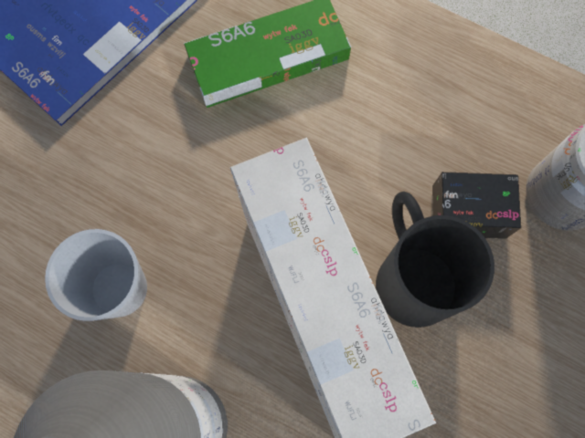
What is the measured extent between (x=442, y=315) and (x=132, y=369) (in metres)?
0.282

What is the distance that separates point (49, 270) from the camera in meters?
0.500

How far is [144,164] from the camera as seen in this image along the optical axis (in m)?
0.608

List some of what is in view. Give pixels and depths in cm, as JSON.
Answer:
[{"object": "box", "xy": [328, 297], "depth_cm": 41.3}]

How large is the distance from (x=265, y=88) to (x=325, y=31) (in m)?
0.083

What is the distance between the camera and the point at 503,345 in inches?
22.03

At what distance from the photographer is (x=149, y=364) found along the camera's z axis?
0.558 meters

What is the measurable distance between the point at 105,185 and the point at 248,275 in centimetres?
16.7

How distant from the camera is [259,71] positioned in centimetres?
60.5

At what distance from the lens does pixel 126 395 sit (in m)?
0.313

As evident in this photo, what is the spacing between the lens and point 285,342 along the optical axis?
0.562 metres

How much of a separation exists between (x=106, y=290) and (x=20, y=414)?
0.130 m

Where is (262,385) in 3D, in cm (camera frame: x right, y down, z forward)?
(-2.7, 15.0, 55.2)

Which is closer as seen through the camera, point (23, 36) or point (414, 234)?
point (414, 234)

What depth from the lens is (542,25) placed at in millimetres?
1470

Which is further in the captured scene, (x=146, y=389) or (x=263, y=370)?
(x=263, y=370)

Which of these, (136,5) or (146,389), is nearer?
(146,389)

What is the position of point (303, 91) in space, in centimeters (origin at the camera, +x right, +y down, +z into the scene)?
(1.2, -13.0, 62.7)
